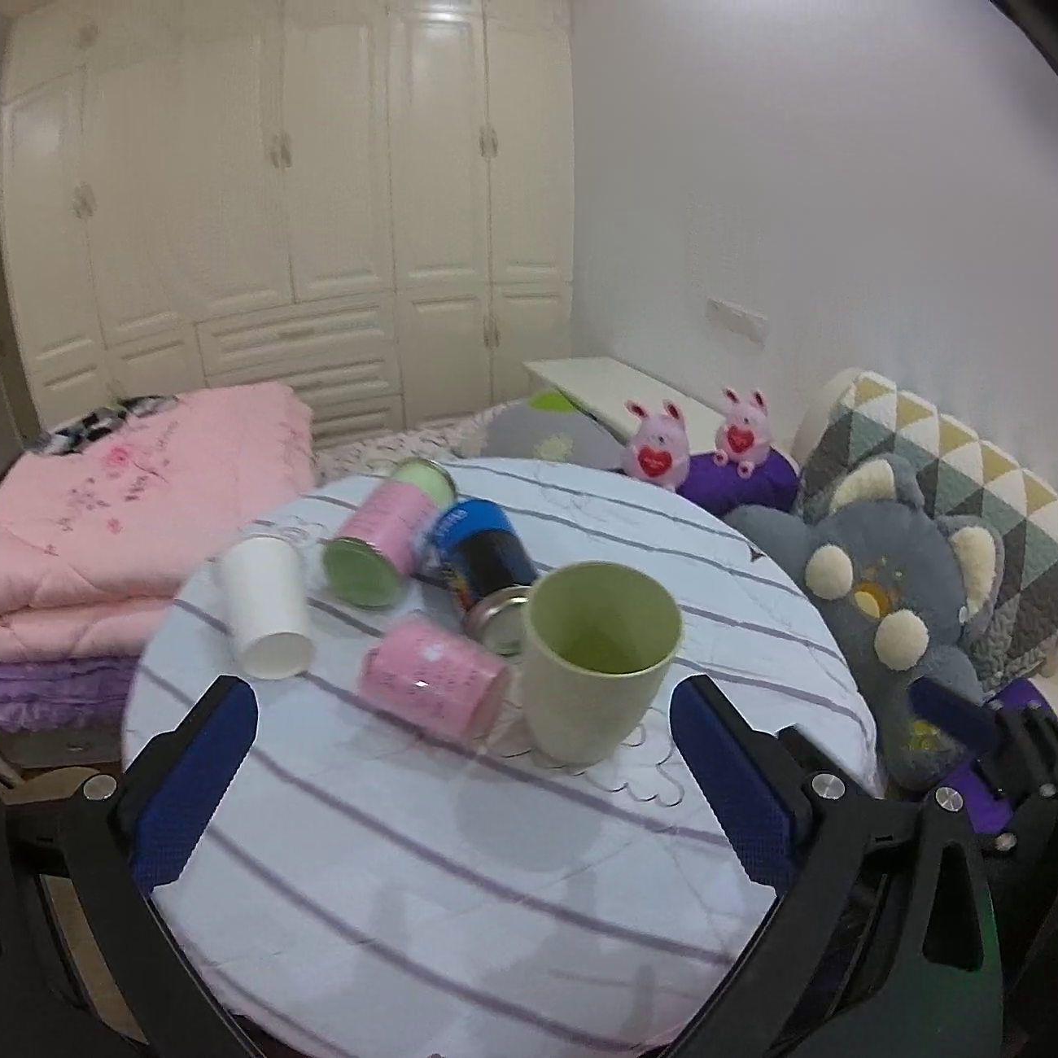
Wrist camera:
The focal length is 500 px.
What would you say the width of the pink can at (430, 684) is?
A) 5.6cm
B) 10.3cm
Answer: A
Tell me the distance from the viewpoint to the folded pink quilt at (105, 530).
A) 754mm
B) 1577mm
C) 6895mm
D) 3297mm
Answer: A
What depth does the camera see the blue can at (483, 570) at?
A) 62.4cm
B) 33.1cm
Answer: B
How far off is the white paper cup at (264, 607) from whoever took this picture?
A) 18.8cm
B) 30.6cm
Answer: B
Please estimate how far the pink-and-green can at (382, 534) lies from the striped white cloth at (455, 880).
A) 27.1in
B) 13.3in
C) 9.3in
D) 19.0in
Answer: C
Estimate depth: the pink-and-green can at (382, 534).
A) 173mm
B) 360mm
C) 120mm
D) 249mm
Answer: B
